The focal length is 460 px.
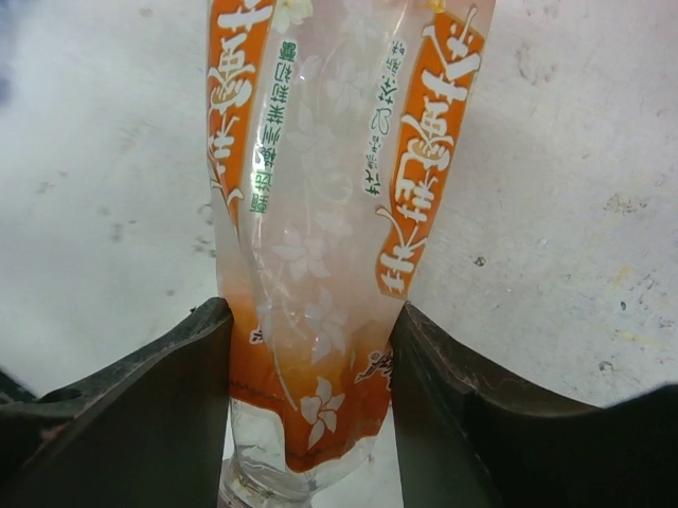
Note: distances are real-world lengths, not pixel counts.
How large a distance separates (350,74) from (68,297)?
240mm

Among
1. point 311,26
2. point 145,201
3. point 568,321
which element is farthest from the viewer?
point 145,201

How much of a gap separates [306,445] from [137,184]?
0.703ft

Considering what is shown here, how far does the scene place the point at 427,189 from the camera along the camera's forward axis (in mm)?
126

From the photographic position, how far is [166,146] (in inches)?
10.84

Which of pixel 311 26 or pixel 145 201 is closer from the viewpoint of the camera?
pixel 311 26

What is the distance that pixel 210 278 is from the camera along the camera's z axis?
26.1 centimetres

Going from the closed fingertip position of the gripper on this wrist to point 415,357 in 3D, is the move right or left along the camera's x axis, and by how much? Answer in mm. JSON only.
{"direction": "right", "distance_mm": 26}

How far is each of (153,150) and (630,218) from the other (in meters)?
0.27

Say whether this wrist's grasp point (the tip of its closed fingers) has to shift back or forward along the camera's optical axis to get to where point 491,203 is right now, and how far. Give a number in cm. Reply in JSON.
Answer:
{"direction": "forward", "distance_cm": 9.7}

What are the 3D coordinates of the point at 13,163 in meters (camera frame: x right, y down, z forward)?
(-0.213, -0.059, 0.289)

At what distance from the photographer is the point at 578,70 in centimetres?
24.9

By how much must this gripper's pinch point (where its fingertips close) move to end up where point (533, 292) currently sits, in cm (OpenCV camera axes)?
(10.8, 0.2, 8.8)

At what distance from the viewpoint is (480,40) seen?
0.13 metres

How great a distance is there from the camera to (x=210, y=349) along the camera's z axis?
109 mm

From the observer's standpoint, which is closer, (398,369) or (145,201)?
(398,369)

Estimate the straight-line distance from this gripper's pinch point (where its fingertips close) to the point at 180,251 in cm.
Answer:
14.5

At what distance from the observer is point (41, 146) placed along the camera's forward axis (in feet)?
0.94

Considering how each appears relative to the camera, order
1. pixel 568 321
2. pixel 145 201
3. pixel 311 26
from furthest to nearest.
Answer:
pixel 145 201 > pixel 568 321 > pixel 311 26

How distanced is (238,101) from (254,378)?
0.229 ft

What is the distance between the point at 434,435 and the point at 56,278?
0.875 feet

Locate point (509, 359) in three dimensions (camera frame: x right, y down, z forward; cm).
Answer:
(8.6, 5.3, 23.4)

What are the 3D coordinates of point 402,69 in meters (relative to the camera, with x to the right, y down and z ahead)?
(0.016, -0.048, 0.120)

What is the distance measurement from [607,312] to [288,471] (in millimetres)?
185

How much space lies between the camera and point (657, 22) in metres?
0.25

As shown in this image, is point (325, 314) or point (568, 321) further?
point (568, 321)

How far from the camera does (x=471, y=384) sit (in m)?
0.08
